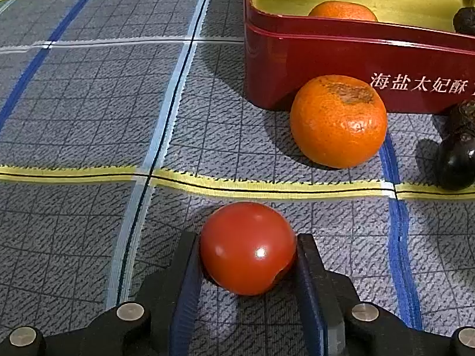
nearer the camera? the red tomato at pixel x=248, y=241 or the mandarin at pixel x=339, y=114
The red tomato
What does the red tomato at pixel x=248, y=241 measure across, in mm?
29mm
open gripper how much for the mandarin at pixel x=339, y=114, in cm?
4.0cm
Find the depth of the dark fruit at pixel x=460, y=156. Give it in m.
0.135m
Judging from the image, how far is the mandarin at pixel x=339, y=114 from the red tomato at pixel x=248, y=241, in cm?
6.3cm
